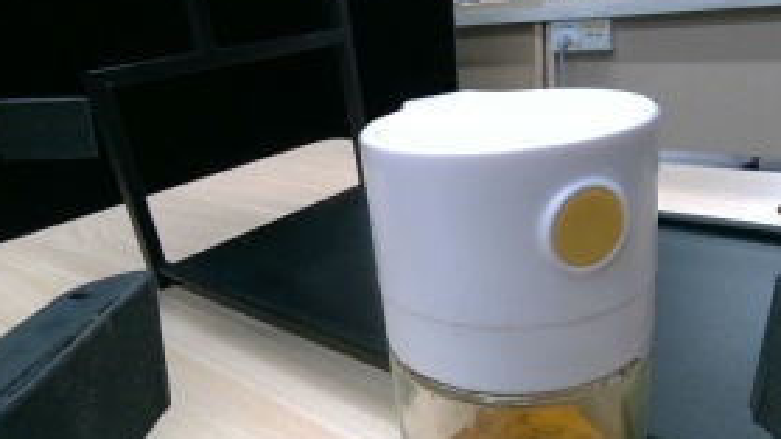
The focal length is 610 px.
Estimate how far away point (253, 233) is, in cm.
46.3
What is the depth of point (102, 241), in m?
0.513
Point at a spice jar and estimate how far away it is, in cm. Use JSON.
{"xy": [510, 174], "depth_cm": 10.9}
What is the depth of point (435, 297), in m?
0.125
